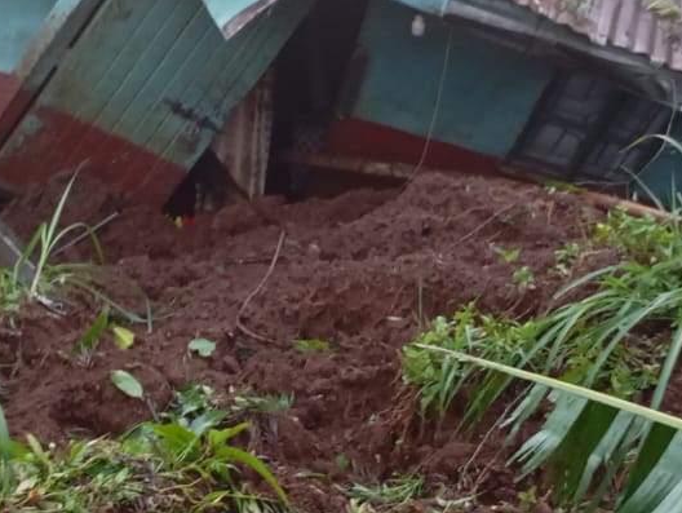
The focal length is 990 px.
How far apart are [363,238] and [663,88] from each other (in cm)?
202

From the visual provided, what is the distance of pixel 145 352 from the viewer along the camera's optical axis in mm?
3124

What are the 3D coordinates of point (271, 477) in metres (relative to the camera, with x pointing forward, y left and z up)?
(2.27, 0.16, -0.51)

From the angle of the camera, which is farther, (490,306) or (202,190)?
(202,190)

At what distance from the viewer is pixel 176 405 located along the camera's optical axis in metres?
2.78

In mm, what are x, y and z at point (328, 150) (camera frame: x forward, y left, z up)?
(6113, 78, 648)

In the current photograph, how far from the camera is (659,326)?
2.81m

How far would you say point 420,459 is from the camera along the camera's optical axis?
8.42 feet

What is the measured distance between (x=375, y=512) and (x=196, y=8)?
151 inches

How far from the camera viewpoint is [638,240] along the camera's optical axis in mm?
3216

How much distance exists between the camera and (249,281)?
3719 millimetres

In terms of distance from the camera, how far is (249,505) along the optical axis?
7.40 ft

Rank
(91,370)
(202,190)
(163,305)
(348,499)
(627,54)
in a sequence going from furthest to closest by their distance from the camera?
(202,190) → (627,54) → (163,305) → (91,370) → (348,499)

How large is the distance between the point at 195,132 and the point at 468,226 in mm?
2424

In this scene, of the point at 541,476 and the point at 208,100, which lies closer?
the point at 541,476

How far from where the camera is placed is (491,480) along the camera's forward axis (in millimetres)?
2428

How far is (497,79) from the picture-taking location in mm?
5651

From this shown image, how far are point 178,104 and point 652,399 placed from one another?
382 cm

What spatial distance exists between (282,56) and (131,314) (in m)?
3.04

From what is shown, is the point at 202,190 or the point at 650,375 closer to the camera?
the point at 650,375

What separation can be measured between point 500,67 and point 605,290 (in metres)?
2.96

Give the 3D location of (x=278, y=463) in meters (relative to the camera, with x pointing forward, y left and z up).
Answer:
(2.52, 0.16, -0.53)

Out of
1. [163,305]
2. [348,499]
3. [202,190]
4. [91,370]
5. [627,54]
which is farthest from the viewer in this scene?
[202,190]
